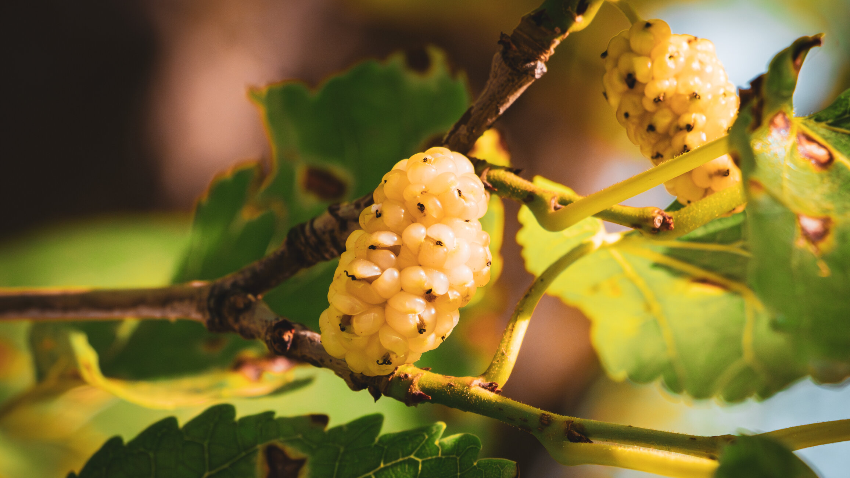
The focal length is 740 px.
The estimated depth of the yellow-green twig at <631, 186> from the camera is 70 mm.
The distance between the camera and the green stem at <565, 430> comes out to 67 mm.
A string stretched from the mulberry tree branch at <563, 197> to the green stem at <565, 430> would measure 24 mm.
Between the spot at <672, 326> and the mulberry tree branch at <563, 197>, the one that comes first in depth is the mulberry tree branch at <563, 197>.
The difference in camera distance, the spot at <655, 302> minus the ripe white mulberry at <408, 263>, is 44 mm.
